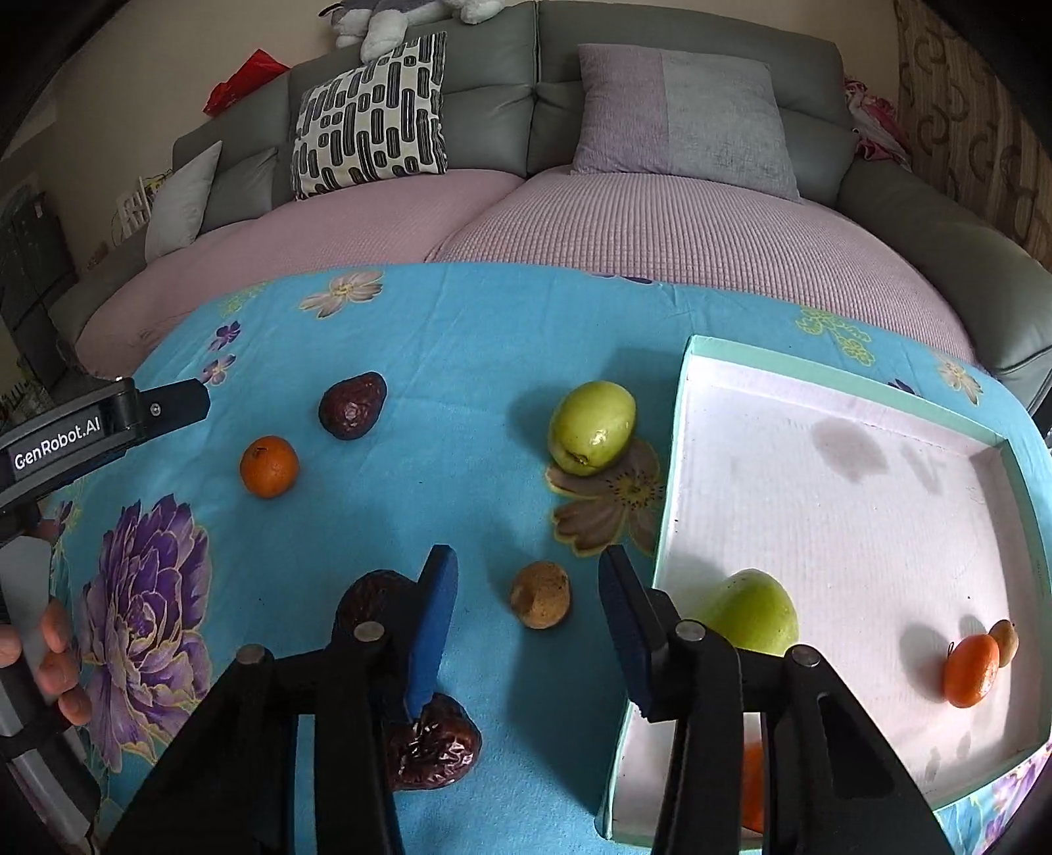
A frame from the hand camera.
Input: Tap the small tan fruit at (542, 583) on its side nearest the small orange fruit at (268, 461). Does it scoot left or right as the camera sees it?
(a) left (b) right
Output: b
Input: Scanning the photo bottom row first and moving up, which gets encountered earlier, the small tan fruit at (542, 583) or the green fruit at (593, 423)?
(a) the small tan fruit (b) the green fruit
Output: a
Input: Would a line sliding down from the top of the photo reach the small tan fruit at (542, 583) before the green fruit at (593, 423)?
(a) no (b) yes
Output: a
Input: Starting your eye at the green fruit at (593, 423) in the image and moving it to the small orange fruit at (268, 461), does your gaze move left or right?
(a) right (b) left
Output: b
